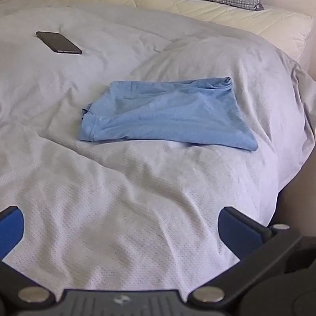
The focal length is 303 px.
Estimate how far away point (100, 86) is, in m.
0.664
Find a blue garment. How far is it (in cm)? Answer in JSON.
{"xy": [168, 118], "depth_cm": 52.6}
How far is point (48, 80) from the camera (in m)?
0.631
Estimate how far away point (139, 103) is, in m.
0.572
